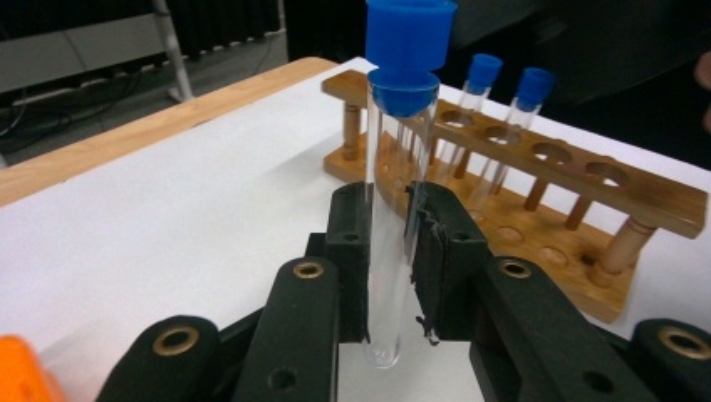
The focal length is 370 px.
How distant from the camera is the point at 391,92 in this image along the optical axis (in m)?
0.06

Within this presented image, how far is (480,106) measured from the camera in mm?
227

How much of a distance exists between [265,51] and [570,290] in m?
2.35

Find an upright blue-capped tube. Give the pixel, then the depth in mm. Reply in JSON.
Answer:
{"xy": [399, 193], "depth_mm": 72}

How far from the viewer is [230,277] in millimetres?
241

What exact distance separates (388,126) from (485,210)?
0.23 metres

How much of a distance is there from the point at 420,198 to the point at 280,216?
22.3cm

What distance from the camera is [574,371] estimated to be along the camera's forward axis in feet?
0.16

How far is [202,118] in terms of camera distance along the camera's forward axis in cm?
43.7

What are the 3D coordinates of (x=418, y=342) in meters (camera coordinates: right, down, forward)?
(0.036, 0.082, 0.211)

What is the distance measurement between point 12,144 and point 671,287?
1972 mm

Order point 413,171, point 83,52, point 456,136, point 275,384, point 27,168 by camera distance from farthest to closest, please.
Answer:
point 83,52 > point 27,168 > point 456,136 > point 413,171 > point 275,384

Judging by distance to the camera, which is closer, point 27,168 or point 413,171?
point 413,171

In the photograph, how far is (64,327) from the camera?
211mm

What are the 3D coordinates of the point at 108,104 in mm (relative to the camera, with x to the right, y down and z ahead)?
(-1153, -454, 1682)

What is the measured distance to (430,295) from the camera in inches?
3.24

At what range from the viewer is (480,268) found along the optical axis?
7.3cm

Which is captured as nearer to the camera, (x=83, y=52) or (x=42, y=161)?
(x=42, y=161)
